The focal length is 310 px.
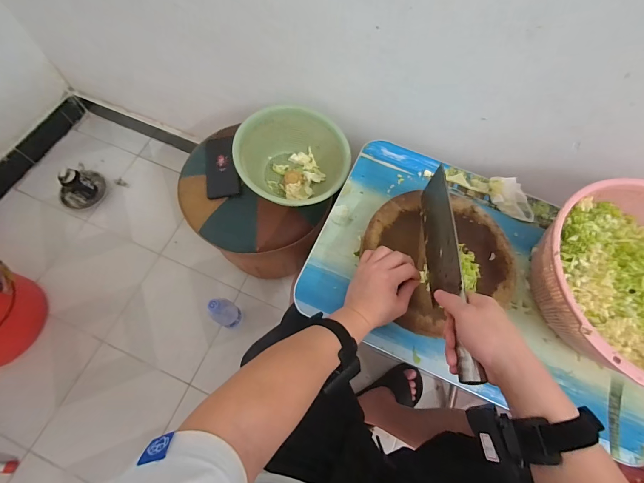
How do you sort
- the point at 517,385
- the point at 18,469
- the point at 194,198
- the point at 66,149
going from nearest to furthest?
the point at 517,385 → the point at 194,198 → the point at 18,469 → the point at 66,149

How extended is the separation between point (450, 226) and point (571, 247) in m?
0.197

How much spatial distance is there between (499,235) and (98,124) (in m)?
1.396

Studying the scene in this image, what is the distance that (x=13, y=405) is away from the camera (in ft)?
2.824

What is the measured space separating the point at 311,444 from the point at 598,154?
0.642 meters

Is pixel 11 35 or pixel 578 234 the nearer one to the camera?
pixel 578 234

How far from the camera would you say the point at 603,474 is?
9.98 inches

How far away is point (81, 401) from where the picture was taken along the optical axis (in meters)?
0.879

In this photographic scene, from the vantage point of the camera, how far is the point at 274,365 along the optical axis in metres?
0.310

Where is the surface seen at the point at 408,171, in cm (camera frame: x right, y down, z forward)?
(16.9, -13.7, 61.4)

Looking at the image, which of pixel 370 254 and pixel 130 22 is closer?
pixel 370 254

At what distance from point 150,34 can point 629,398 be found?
1.375 m

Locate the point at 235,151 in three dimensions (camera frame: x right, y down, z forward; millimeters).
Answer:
(-170, -178, 617)

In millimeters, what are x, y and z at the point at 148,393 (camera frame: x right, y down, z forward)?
(-493, 432, 887)

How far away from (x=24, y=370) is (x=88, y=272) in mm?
306

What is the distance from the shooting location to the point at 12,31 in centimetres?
94.2

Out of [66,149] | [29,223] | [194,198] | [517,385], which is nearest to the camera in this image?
[517,385]

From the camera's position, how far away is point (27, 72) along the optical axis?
102.0 centimetres

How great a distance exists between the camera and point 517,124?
55.9cm

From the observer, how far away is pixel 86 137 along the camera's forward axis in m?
1.203

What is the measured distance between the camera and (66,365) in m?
0.900

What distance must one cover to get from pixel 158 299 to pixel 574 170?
1.097 metres
